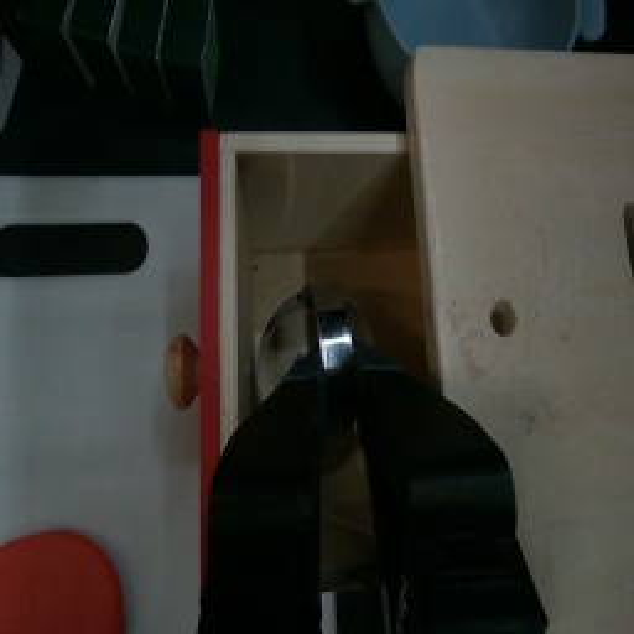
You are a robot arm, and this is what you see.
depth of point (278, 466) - 2.9 inches.
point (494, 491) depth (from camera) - 2.8 inches.
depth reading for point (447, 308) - 4.6 inches.
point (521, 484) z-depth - 4.3 inches.
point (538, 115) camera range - 5.2 inches.
